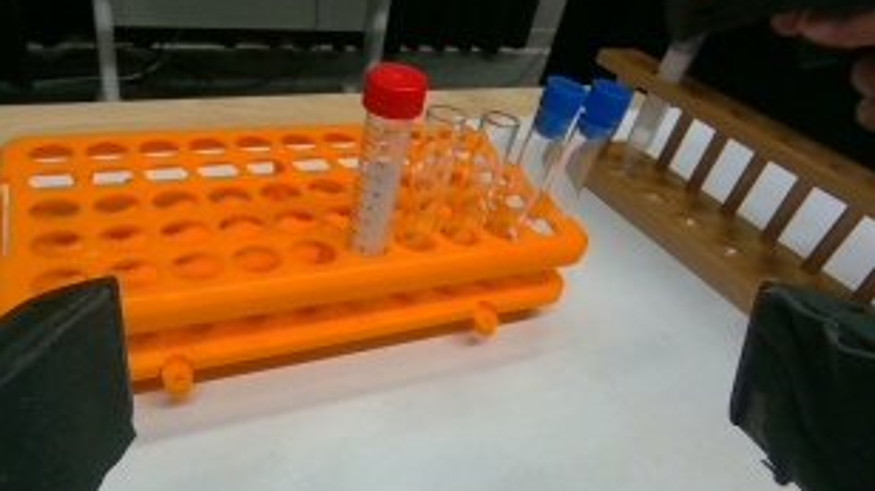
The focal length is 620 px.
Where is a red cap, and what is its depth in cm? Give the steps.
Position in the image: (396, 83)
Edges: (365, 90), (424, 90)
Apparent size = 424 − 365 = 59 px
True size ≈ 1.9 cm
Depth = focal length × true size / apparent size = 620 × 1.9 / 59 = 20.0 cm
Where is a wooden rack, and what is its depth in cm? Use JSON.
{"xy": [734, 251], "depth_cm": 36.8}
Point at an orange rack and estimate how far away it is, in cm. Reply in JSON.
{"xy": [203, 214], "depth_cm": 24.9}
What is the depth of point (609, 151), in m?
0.447
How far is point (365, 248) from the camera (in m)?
0.242
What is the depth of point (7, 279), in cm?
20.3
